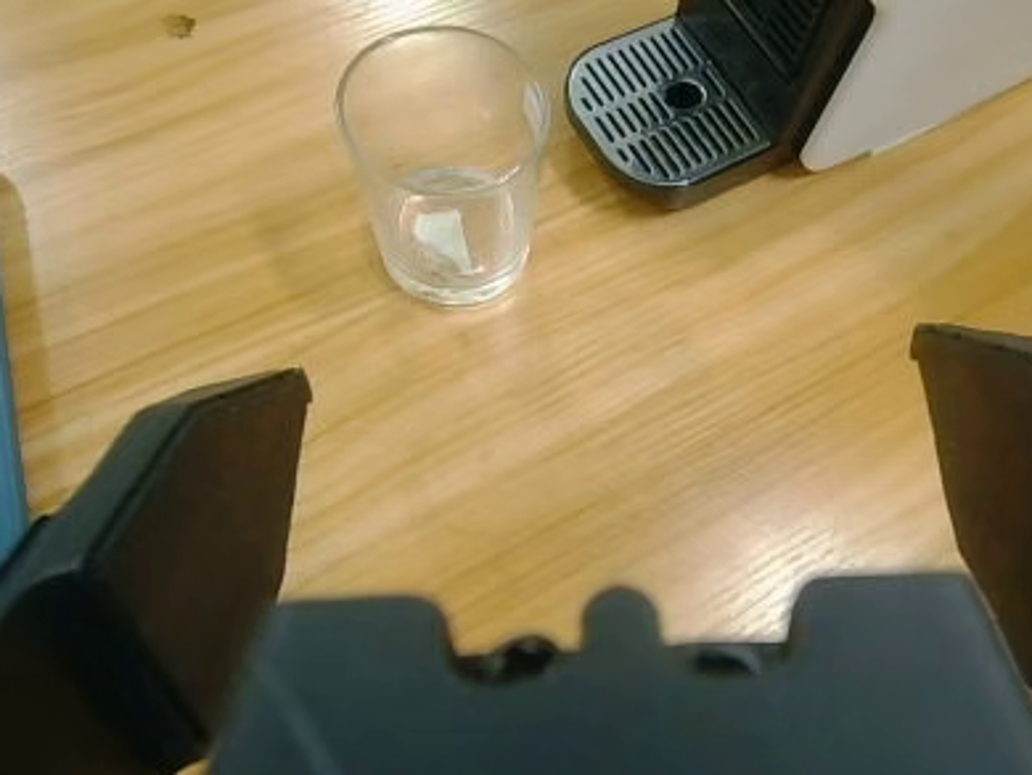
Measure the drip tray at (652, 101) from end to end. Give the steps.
True span ≈ 8.7 cm
Edge pixels: (605, 43), (716, 188)
Apparent span = √((716 - 605)² + (188 - 43)²) = 183 px
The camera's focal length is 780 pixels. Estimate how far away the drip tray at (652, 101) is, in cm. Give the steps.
Depth = focal length × true span / apparent span = 780 × 8.7 / 183 = 37.1 cm
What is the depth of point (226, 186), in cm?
33.9
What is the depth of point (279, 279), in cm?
32.8
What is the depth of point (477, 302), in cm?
33.7
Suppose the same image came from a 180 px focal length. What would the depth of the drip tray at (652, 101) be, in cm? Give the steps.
Depth = focal length × true span / apparent span = 180 × 8.7 / 183 = 8.6 cm
